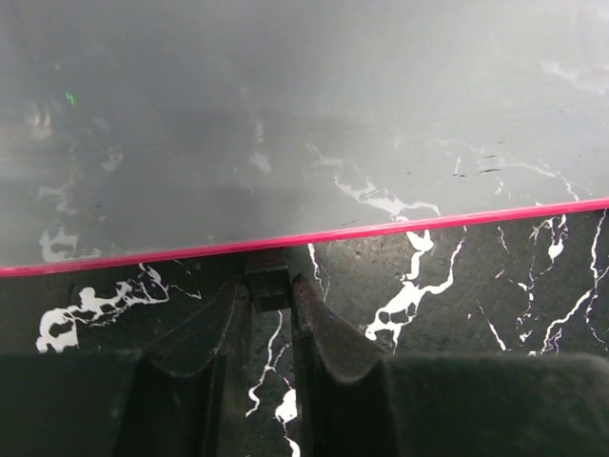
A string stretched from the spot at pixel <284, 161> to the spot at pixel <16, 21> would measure 9.3 cm.
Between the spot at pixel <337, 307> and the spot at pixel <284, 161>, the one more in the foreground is the spot at pixel <284, 161>.
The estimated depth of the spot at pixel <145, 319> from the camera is 16.3 cm.
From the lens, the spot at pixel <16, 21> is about 12.0 cm away.
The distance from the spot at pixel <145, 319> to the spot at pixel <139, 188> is 5.7 cm.
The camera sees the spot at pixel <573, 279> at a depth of 17.8 cm.
